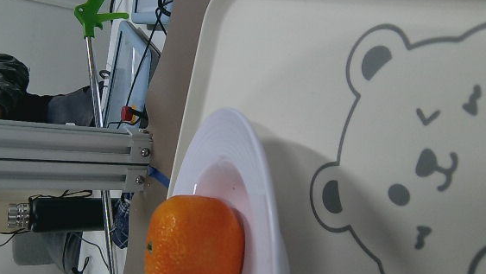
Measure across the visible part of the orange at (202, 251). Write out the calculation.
Actual size ≈ 5.5 cm
Edge pixels: (146, 246), (242, 255)
Size in pixels = √((242 - 146)² + (255 - 246)²) = 96 px
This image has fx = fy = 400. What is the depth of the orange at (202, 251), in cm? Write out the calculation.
Distance from the camera = focal length × actual size / size in pixels = 400 × 5.5 / 96 = 22.9 cm
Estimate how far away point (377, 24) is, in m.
0.182
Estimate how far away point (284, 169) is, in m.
0.232
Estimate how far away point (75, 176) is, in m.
0.416
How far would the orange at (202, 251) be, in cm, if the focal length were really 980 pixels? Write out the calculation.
Distance from the camera = focal length × actual size / size in pixels = 980 × 5.5 / 96 = 56.1 cm
